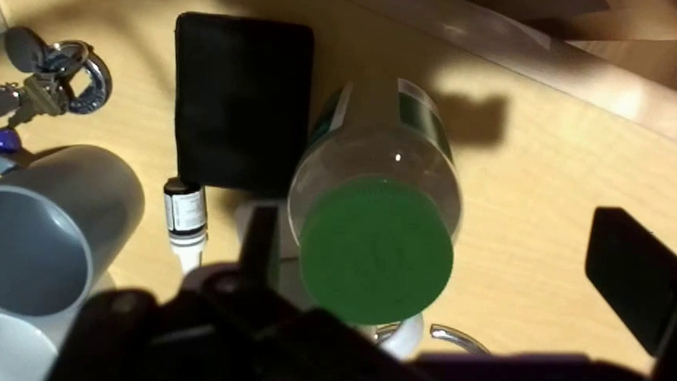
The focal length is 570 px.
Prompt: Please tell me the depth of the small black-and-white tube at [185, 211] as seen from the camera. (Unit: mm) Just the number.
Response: 379

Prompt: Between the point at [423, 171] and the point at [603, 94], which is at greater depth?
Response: point at [603, 94]

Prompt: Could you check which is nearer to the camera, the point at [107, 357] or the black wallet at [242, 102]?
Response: point at [107, 357]

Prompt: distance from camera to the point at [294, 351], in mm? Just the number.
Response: 90

